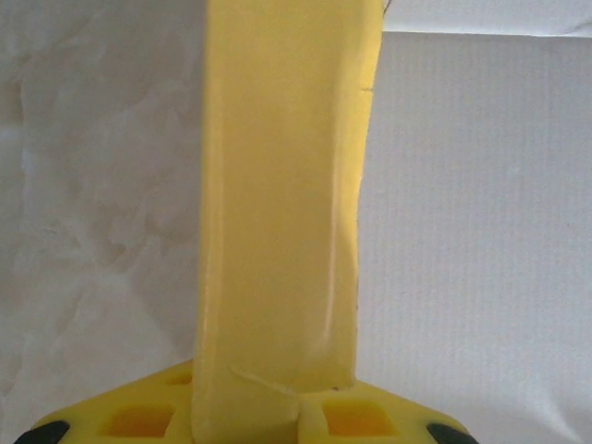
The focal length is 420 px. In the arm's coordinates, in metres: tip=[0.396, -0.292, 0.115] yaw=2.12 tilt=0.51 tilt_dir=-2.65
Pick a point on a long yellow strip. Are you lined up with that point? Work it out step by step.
Long yellow strip: pixel (291, 47)
Spot straight below the gripper: (247, 379)
Error right in the image ≈ 0.005 m
Error up in the image ≈ 0.059 m
Image right, in the arm's axes = (cos(yaw), sin(yaw)) = (cos(2.12), sin(2.12)) = (-0.522, 0.853)
Image up, in the arm's axes = (-sin(yaw), cos(yaw)) = (-0.853, -0.522)
Move = error right × image right + error up × image up = 0.005 × (-0.522, 0.853) + 0.059 × (-0.853, -0.522) = (-0.053, -0.027) m
New position = tip + move = (0.396, -0.292) + (-0.053, -0.027) = (0.343, -0.319) m
Length of the move = √((-0.053)² + (-0.027)²) = 0.059 m
Lined up (within 0.02 m)? 0.059 ≥ 0.02, so no
